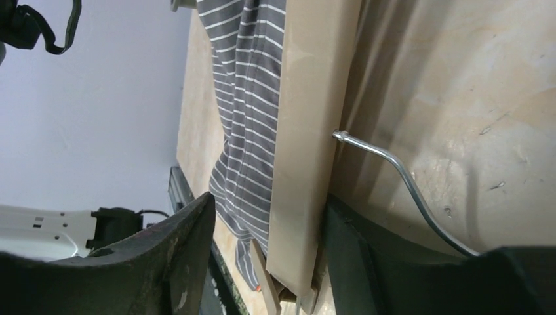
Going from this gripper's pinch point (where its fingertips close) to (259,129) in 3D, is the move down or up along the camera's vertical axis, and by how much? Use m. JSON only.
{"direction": "up", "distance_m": 0.037}

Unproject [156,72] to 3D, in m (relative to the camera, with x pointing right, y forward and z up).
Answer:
(-0.299, 0.691, 0.213)

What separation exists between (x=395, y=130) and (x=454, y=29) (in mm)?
40

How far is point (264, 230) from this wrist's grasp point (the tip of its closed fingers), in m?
0.028

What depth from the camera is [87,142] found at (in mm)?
670

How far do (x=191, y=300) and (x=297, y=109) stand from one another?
3.29 inches

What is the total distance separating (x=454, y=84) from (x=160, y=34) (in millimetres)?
725

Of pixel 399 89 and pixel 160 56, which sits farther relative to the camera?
pixel 160 56

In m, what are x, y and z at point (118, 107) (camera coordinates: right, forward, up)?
(-0.385, 0.677, 0.125)

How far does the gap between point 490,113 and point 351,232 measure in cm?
5.5

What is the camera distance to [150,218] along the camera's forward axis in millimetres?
492

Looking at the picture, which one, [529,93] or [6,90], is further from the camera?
[6,90]

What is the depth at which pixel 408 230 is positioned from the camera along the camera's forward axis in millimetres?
108

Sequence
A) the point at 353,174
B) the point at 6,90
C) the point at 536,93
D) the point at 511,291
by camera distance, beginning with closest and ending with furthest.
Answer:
the point at 511,291
the point at 536,93
the point at 353,174
the point at 6,90

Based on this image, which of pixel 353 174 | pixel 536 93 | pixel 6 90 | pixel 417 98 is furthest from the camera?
pixel 6 90

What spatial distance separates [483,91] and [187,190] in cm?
57.6

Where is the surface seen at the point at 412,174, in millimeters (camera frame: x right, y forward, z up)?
(51, 107, -6)

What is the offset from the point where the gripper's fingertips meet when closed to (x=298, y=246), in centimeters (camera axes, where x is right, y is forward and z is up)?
(1.4, -0.6, -2.4)

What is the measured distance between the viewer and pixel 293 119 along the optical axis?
0.407ft

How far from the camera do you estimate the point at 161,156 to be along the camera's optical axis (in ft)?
2.460

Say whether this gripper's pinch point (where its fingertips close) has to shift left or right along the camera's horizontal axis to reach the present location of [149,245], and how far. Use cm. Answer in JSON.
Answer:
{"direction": "left", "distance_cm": 3.2}

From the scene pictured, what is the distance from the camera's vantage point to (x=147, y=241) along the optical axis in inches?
3.22

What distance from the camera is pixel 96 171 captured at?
69.4cm

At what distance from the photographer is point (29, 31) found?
0.646 feet

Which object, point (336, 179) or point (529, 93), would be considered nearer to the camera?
point (529, 93)

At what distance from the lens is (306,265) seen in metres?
0.146

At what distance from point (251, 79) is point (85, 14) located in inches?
26.16
